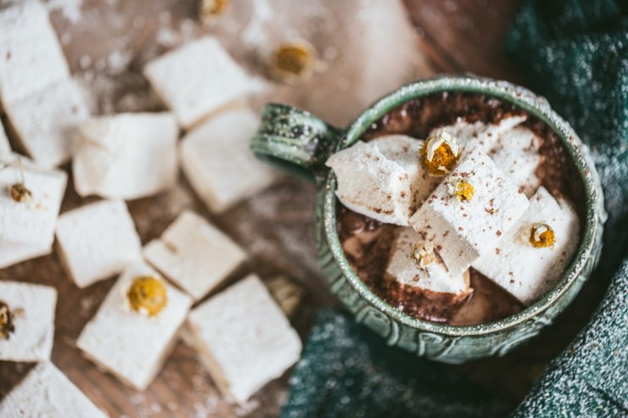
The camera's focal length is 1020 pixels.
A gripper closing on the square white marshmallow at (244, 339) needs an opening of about 3.8 centimetres.
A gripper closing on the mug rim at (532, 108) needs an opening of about 9.2 centimetres.
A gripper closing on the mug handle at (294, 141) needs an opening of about 2.6 centimetres.
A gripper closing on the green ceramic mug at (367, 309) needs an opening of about 9.5 centimetres.
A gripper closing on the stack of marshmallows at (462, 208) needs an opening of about 8.5 centimetres.
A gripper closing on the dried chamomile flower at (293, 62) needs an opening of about 1.7 centimetres.
